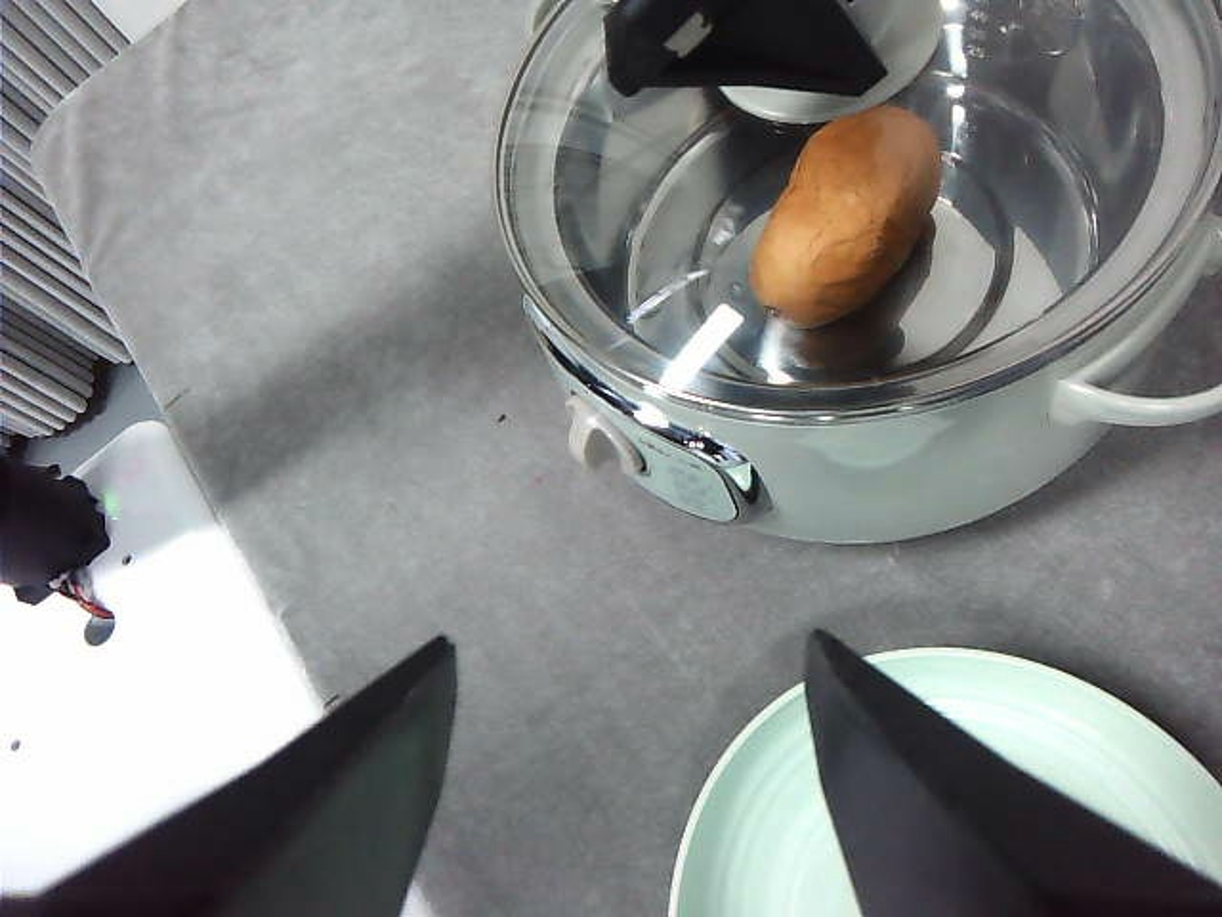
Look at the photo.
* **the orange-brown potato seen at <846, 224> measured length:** 88 mm.
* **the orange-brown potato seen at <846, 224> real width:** 54 mm.
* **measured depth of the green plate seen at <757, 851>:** 330 mm.
